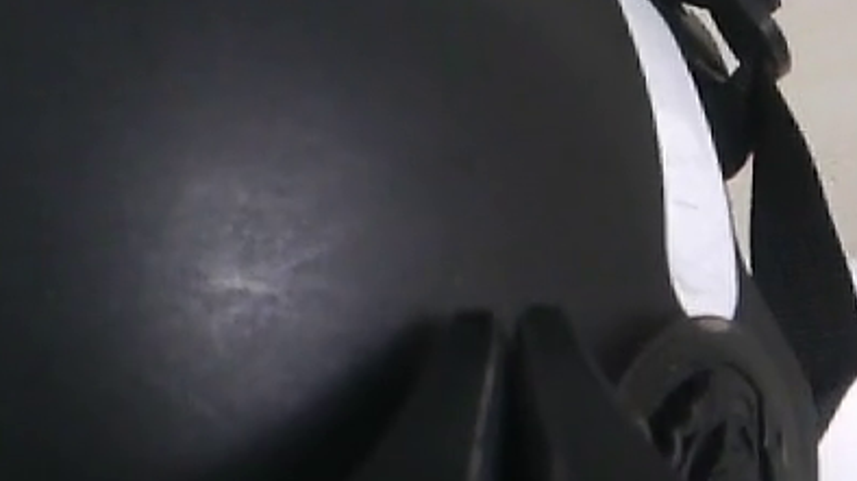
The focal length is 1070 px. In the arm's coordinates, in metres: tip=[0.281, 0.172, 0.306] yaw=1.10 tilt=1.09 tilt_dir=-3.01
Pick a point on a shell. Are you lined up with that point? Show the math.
Shell: at (207, 103)
Spot straight below the gripper: (503, 386)
Gap right in the image ≈ -0.003 m
Gap up in the image ≈ 0.023 m
Image right, in the arm's axes = (cos(yaw), sin(yaw)) = (cos(1.10), sin(1.10)) = (0.454, 0.891)
Image up, in the arm's axes = (-sin(yaw), cos(yaw)) = (-0.891, 0.454)
Move = gap right × image right + gap up × image up = -0.003 × (0.454, 0.891) + 0.023 × (-0.891, 0.454) = (-0.022, 0.008) m
New position = tip + move = (0.281, 0.172) + (-0.022, 0.008) = (0.259, 0.180) m
Length of the move = √((-0.022)² + 0.008²) = 0.023 m
Lined up (within 0.02 m)? 0.023 ≥ 0.02, so no
